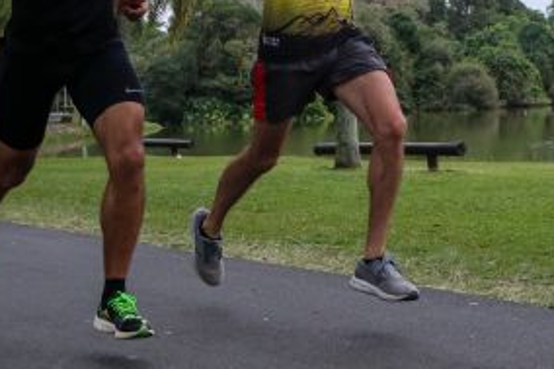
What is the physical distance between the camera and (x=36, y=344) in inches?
166

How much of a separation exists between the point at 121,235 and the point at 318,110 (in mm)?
57598

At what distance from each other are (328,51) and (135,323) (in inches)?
56.9

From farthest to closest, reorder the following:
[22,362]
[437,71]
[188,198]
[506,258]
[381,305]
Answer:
[437,71], [188,198], [506,258], [381,305], [22,362]

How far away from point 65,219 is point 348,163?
6.43 meters

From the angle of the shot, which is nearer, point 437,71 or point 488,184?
point 488,184

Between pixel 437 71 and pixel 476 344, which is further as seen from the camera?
pixel 437 71

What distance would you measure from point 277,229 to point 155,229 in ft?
3.17

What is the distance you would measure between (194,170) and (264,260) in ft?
32.4

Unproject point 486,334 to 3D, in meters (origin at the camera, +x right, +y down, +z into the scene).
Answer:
(0.80, 0.57, 4.20)

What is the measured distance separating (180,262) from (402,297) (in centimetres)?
210

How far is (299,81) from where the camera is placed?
4.66 m

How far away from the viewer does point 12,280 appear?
5684 mm

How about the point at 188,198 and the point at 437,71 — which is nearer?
the point at 188,198

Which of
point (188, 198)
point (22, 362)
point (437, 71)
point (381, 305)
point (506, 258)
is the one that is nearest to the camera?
point (22, 362)

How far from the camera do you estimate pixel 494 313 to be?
462 centimetres

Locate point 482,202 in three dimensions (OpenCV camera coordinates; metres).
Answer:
(1.85, 0.16, 9.76)

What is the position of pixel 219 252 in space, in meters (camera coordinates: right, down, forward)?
(-0.26, 0.31, 5.03)

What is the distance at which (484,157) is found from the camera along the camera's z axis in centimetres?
3010

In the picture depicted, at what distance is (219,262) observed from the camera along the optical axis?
198 inches

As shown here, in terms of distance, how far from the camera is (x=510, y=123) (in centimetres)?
5688

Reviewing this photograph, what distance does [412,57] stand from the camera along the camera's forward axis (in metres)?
76.4

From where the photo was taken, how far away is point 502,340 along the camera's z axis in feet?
13.4
